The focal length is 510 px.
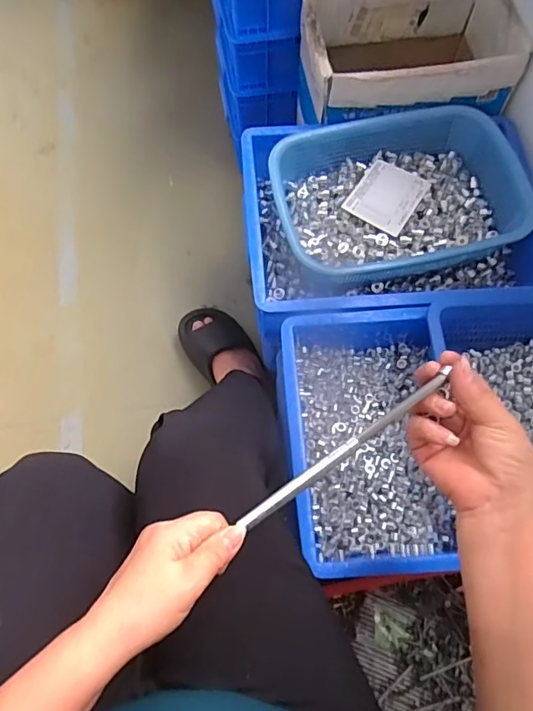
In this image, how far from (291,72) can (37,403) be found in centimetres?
76.3

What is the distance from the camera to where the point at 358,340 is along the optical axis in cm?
71.7

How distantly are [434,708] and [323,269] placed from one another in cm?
57.5

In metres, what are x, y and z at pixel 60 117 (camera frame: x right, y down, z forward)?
(-0.482, -0.557, 1.183)

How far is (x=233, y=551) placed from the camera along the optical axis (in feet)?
1.273

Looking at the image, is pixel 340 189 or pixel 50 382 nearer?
pixel 340 189

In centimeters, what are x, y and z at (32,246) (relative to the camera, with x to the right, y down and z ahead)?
(-47.5, -22.3, 103.0)

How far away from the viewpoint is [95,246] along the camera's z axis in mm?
1015

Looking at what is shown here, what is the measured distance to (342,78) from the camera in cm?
69.8

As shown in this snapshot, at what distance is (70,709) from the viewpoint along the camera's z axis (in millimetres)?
317

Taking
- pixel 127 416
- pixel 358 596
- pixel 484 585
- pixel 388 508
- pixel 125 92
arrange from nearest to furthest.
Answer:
pixel 484 585 → pixel 388 508 → pixel 358 596 → pixel 127 416 → pixel 125 92

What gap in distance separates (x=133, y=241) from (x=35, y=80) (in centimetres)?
55.5

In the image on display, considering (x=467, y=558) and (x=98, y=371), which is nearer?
(x=467, y=558)

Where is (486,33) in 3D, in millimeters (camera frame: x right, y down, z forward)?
(354, -517, 813)

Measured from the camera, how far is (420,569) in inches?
21.62

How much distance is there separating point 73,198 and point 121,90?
1.141ft

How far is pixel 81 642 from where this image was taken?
33.4cm

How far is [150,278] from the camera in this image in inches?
38.94

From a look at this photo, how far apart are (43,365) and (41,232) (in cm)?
28.6

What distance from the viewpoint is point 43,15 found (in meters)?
1.275

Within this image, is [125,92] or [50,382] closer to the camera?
[50,382]

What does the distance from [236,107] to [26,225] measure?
495 millimetres

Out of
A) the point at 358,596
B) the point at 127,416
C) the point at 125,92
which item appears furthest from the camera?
the point at 125,92
